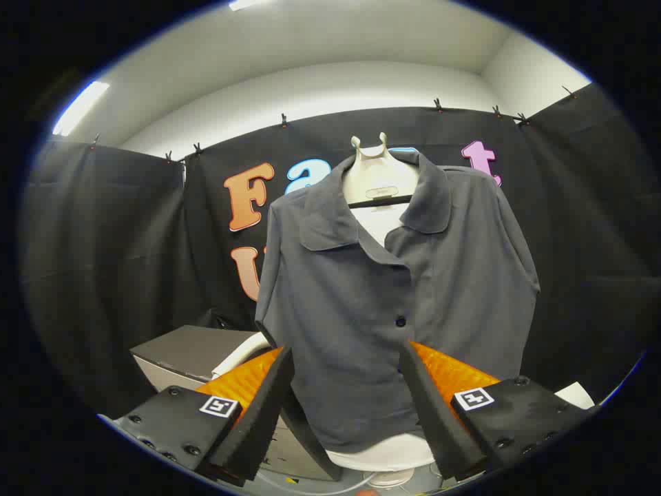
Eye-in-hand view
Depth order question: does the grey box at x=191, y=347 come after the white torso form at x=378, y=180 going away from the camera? yes
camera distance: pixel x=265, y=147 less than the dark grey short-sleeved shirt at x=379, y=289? no
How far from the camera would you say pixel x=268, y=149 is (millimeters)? approx. 1048 millimeters
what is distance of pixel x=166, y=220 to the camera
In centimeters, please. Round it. approx. 98 centimeters
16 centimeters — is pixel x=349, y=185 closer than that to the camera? no
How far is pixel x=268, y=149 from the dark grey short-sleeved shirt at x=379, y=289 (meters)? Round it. approx. 1.08 meters
